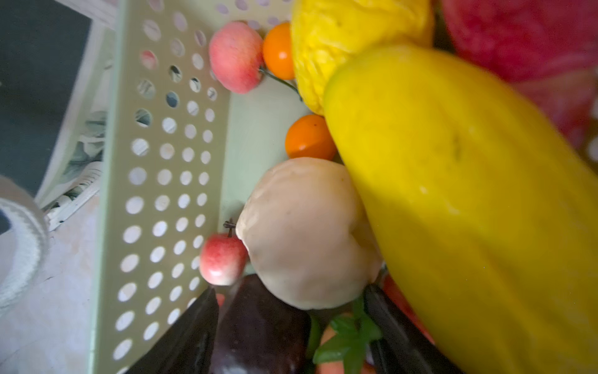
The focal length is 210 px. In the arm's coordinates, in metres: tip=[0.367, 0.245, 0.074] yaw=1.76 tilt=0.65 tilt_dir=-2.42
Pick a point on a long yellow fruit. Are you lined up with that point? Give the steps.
Long yellow fruit: pixel (478, 191)
Where the gripper would land if lowered straight down: (288, 297)
Error right in the picture ≈ 0.060 m
Error up in the picture ≈ 0.043 m
Picture right, in the arm's axes = (cos(yaw), sin(yaw)) = (cos(1.76), sin(1.76)) = (-0.188, 0.982)
Picture up, in the arm's axes = (-sin(yaw), cos(yaw)) = (-0.982, -0.188)
Move = error right · picture right + error up · picture up = 0.060 · (-0.188, 0.982) + 0.043 · (-0.982, -0.188) = (-0.054, 0.051) m
Target = tip + move = (0.367, 0.245) + (-0.054, 0.051) = (0.313, 0.296) m
Length of the move = √((-0.054)² + 0.051²) = 0.074 m
Lined up (within 0.02 m)? 0.074 ≥ 0.02, so no
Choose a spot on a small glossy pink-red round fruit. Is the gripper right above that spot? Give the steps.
Small glossy pink-red round fruit: pixel (235, 43)
Where the gripper would land if lowered straight down: (288, 297)
Error right in the picture ≈ -0.042 m
Error up in the picture ≈ 0.133 m
Picture right, in the arm's axes = (cos(yaw), sin(yaw)) = (cos(1.76), sin(1.76)) = (-0.188, 0.982)
Picture up, in the arm's axes = (-sin(yaw), cos(yaw)) = (-0.982, -0.188)
Move = error right · picture right + error up · picture up = -0.042 · (-0.188, 0.982) + 0.133 · (-0.982, -0.188) = (-0.123, -0.066) m
Target = tip + move = (0.367, 0.245) + (-0.123, -0.066) = (0.244, 0.179) m
Length of the move = √((-0.123)² + (-0.066)²) = 0.140 m
Lined up (within 0.02 m)? 0.140 ≥ 0.02, so no
